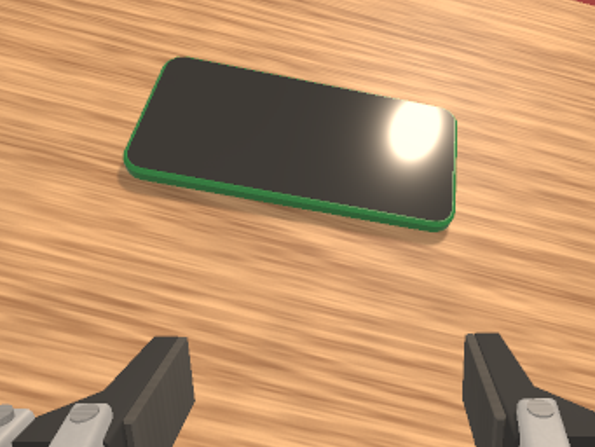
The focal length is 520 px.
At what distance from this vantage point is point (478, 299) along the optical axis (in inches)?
8.21

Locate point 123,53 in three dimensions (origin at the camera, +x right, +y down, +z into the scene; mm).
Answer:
(-83, -84, 264)

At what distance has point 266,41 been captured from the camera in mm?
274

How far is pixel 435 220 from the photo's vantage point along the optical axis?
21.6 centimetres

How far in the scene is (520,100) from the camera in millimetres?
264

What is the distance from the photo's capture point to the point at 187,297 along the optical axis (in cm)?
20.5

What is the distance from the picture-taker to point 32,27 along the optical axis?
10.60 inches

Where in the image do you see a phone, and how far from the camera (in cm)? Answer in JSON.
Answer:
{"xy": [297, 145], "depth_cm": 23.2}

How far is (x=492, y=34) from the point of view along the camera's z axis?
28.9cm

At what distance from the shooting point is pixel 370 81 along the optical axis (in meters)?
0.265
